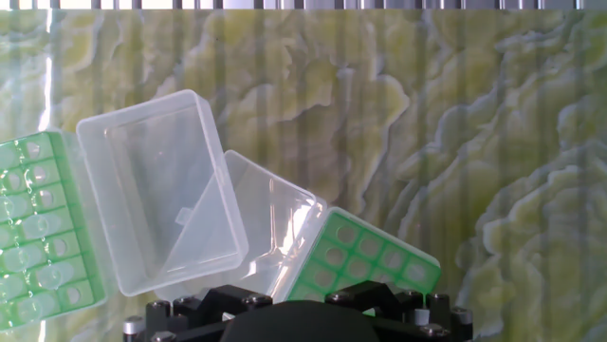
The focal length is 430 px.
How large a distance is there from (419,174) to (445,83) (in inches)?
3.71

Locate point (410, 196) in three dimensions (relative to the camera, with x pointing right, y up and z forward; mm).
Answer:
(104, -29, 427)

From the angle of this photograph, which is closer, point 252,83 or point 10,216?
point 10,216

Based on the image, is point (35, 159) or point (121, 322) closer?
point (35, 159)

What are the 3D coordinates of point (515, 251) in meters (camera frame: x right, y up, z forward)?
(0.208, -0.084, 0.429)

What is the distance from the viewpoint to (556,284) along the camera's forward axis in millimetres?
430

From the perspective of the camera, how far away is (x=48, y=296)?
0.28 m

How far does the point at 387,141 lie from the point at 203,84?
19.1 cm

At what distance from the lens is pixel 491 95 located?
429mm

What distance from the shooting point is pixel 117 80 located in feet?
1.38

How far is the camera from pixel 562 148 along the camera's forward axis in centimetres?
43.0

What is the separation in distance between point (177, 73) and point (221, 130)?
7.0cm

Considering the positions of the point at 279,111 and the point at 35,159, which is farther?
the point at 279,111

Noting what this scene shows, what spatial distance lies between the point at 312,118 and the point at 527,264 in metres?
0.26

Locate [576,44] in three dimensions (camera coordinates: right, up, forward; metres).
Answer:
(0.270, 0.123, 0.430)

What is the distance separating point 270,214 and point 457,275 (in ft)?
0.64

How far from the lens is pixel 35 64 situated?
16.50 inches

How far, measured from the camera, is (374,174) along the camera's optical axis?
427mm

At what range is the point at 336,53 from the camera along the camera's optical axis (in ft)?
1.40

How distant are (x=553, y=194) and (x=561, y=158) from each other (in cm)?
3.7

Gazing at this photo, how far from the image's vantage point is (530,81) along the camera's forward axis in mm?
429
